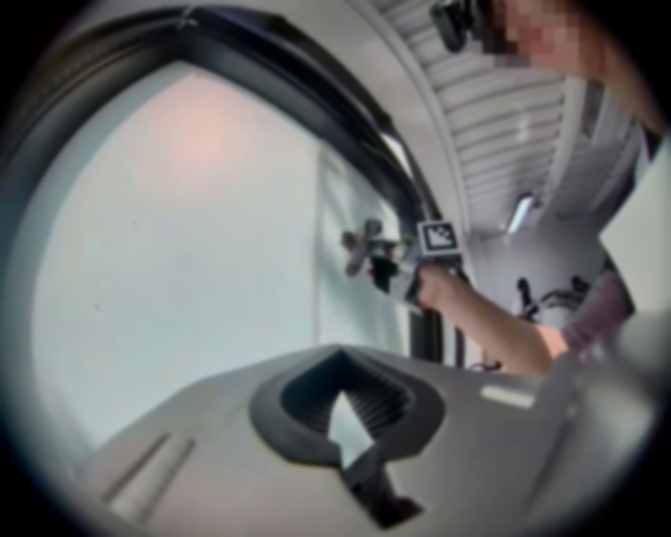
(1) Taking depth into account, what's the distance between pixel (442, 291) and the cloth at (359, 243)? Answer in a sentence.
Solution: I get 16.4 cm.
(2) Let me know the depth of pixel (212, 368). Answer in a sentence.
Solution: I'd estimate 11.9 cm.
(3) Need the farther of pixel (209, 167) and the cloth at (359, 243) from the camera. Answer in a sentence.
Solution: That's the cloth at (359, 243).
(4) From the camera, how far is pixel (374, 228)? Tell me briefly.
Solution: Roughly 30.8 cm from the viewpoint.
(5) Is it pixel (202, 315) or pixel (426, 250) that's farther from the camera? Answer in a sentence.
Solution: Pixel (426, 250) sits farther back.
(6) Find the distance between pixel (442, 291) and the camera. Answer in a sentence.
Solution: That's 21.1 cm.
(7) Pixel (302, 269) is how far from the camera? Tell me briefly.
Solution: Looks like 22.9 cm.
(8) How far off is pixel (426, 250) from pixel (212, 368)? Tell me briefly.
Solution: About 30.8 cm apart.
